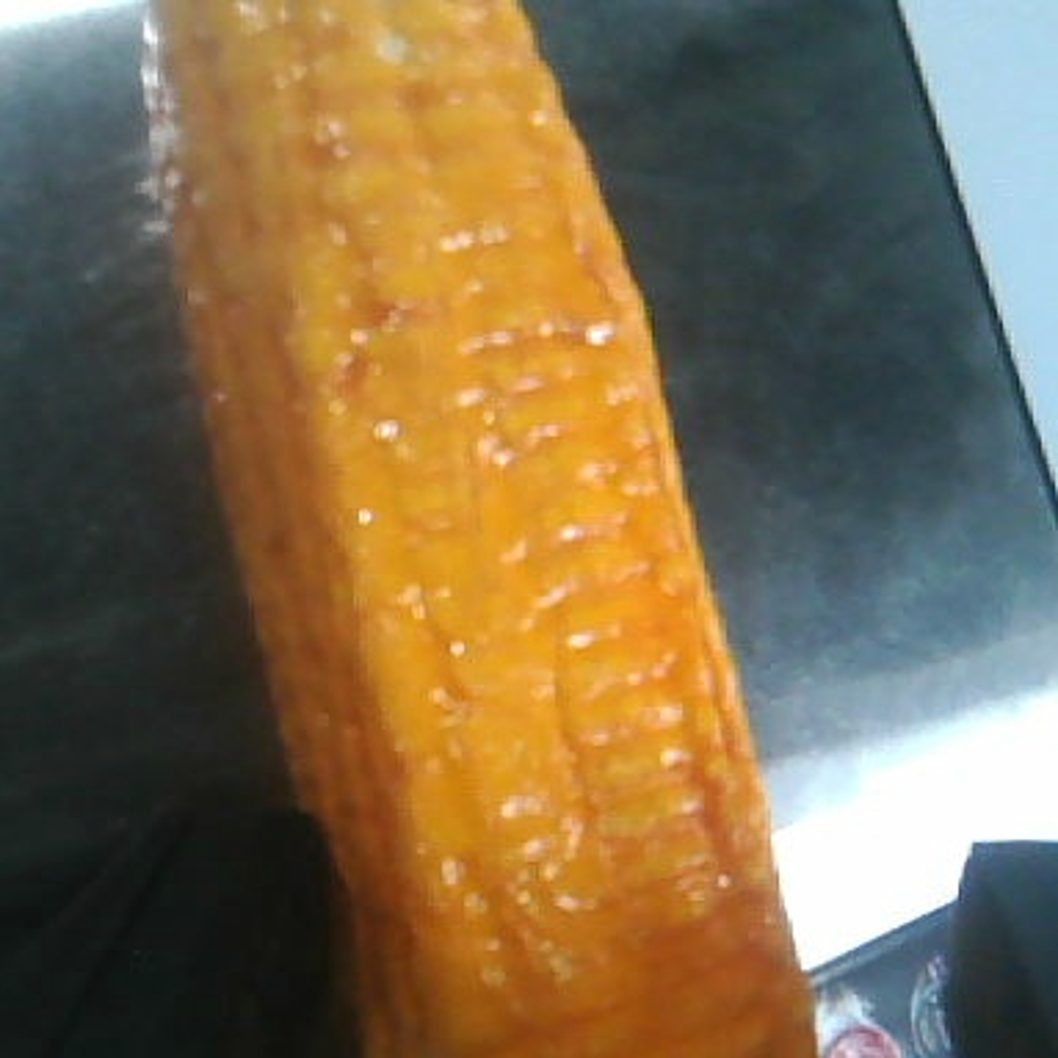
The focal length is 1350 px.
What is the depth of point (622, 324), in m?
0.118
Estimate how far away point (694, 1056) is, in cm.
10.6
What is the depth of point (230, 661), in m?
0.138
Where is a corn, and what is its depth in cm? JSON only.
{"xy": [515, 733], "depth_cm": 10.5}
